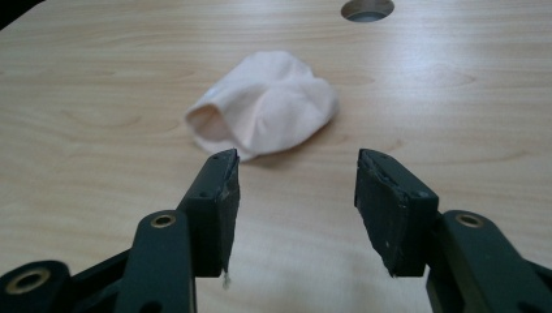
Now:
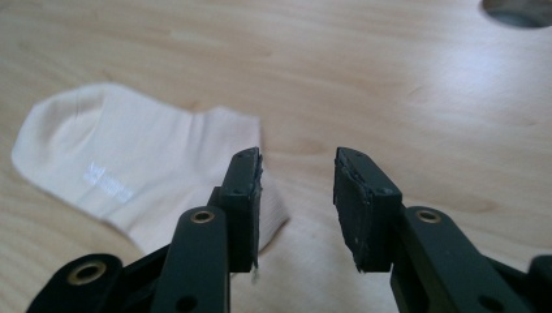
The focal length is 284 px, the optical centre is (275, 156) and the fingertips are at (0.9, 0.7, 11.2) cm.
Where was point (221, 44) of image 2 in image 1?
[156, 73]
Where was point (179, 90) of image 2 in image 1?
[125, 112]
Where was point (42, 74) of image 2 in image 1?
[10, 124]
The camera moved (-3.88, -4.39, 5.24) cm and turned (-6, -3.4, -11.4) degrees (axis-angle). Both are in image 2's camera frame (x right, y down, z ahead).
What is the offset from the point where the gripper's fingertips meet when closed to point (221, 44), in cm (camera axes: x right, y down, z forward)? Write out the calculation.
Same point in image 1: (156, 73)
Lens distortion: small
Without the rotation = (156, 73) rotated by (6, 3.4, 11.4) degrees = (193, 21)
Shift in x = 193 - 221 = -28 px
Pixels from centre = 193 - 275 = -82 px
Depth = (focal length * move right - pixels from centre * move ahead) / shift = (284 * (-3.88) - (-82) * 5.24) / (-28) = (-1101.92 - (-429.68)) / (-28) = -672.24 / (-28) = 24.0 cm
Right of the camera = (x - centre x) * depth / focal length = (221 - 275) * 24.0 / 284 = -4.6 cm
Down from the camera = (y - centre y) * depth / focal length = (44 - 156) * 24.0 / 284 = -9.5 cm
From the fingertips = (right, down, depth) - fingertips = (-4.6, -9.5, 24.0) - (0.9, 0.7, 11.2) = (-5.5, -10.2, 12.8) cm
Between the fingers? no
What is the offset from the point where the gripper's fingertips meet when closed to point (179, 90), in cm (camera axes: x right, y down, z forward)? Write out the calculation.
Same point in image 1: (125, 112)
Lens distortion: small
Without the rotation = (125, 112) rotated by (6, 3.4, 11.4) degrees = (157, 55)
Shift in y = 55 - 90 = -35 px
Pixels from centre = 55 - 156 = -101 px
Depth = (focal length * move down - pixels from centre * move ahead) / shift = (284 * (-4.39) - (-101) * 5.24) / (-35) = (-1246.76 - (-529.24)) / (-35) = -717.52 / (-35) = 20.5 cm
Right of the camera = (x - centre x) * depth / focal length = (179 - 275) * 20.5 / 284 = -6.9 cm
Down from the camera = (y - centre y) * depth / focal length = (90 - 156) * 20.5 / 284 = -4.8 cm
From the fingertips = (right, down, depth) - fingertips = (-6.9, -4.8, 20.5) - (0.9, 0.7, 11.2) = (-7.8, -5.5, 9.3) cm
Between the fingers? no
